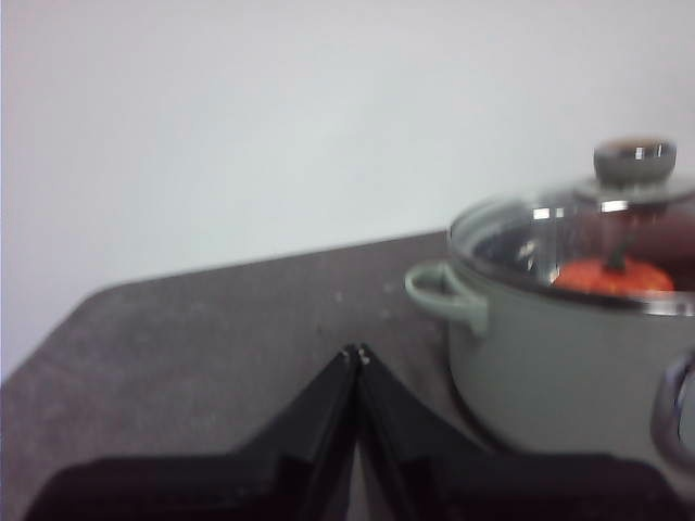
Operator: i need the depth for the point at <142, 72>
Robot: 69.0 centimetres.
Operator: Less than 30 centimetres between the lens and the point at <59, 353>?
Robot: No.
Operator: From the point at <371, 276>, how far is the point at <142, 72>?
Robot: 42.7 centimetres.
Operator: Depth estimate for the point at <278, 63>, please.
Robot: 70.9 centimetres.
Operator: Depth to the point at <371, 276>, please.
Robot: 67.8 centimetres.
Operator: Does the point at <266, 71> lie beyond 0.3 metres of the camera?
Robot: Yes.
